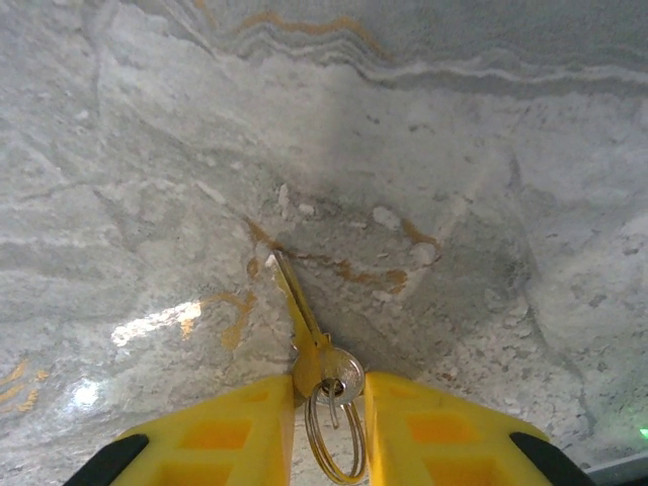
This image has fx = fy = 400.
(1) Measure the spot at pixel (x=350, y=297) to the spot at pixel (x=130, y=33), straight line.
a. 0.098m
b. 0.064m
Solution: b. 0.064m
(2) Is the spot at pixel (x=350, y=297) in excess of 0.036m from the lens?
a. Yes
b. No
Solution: a. Yes
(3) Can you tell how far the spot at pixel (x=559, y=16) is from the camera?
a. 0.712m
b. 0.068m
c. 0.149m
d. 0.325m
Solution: b. 0.068m
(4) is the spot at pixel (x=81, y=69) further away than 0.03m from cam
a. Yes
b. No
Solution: a. Yes
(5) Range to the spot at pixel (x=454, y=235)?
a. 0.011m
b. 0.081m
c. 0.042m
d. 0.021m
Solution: b. 0.081m
